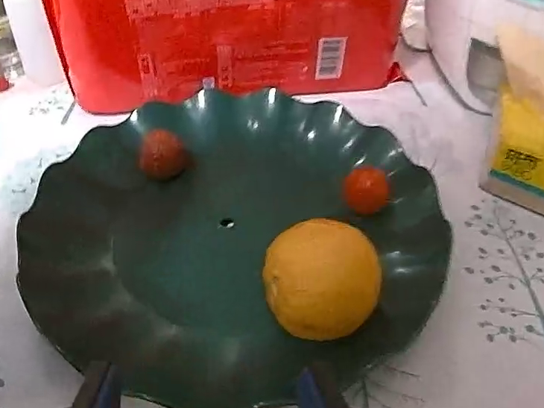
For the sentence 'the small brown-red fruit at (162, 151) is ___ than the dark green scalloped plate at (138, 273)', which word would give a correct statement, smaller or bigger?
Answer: smaller
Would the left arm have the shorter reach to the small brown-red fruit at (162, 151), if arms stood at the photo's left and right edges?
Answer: yes
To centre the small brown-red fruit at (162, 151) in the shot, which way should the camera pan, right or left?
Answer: left
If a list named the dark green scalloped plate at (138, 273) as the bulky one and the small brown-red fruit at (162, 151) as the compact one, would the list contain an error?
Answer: no
